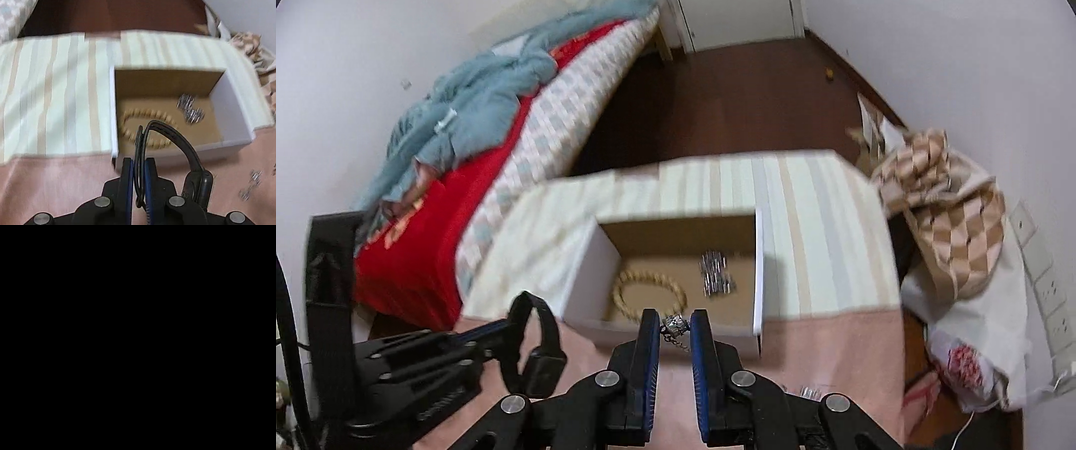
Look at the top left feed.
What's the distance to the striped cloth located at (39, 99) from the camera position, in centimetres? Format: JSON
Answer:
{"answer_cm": 28.5}
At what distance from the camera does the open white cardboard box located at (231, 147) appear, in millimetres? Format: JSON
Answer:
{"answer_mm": 228}
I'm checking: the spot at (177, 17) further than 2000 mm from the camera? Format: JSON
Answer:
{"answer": false}
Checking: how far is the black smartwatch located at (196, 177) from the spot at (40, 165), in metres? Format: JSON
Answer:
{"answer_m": 0.211}
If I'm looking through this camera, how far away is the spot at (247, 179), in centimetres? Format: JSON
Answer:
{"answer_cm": 26.7}
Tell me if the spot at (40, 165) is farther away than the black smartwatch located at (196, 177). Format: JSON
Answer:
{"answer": true}
